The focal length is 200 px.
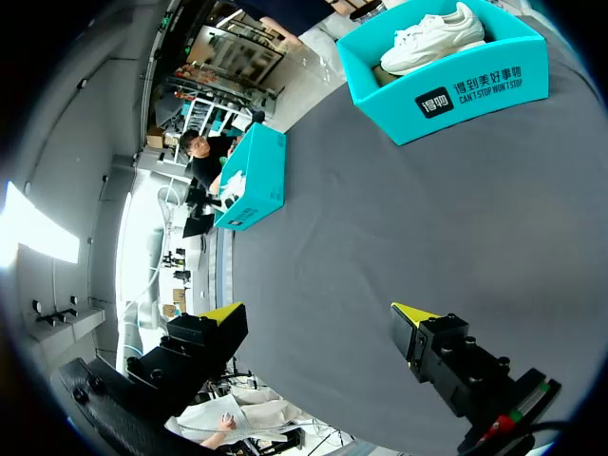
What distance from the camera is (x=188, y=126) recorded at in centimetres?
279.1

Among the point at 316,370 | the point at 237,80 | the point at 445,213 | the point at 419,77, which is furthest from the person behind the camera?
the point at 237,80

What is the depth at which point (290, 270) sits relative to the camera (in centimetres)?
55.2

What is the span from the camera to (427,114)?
9.74 inches

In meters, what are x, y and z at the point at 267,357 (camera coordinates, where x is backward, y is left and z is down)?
(-0.599, 0.184, 0.442)

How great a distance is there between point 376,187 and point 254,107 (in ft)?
10.965

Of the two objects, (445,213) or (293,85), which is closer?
(445,213)

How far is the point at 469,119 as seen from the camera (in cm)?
23.0

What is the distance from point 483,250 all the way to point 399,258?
0.146 metres

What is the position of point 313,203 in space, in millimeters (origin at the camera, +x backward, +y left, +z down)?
(-514, 15, -78)

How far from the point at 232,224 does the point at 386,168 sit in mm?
652

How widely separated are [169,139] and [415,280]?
5.140 m

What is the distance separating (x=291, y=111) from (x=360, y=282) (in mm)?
2801

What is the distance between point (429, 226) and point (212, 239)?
4.967 feet

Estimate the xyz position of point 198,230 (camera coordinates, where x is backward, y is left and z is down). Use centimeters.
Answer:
(-147.7, 102.7, -3.1)

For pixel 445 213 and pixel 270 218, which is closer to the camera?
pixel 445 213

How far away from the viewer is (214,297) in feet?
4.035

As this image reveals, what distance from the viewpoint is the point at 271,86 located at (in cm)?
333.7

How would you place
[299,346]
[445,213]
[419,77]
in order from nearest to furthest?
[419,77], [445,213], [299,346]

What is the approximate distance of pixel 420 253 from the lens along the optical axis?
0.294 metres

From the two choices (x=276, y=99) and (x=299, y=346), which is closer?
(x=299, y=346)

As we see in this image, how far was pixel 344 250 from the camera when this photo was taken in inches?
16.36

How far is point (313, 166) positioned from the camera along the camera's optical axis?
21.13 inches
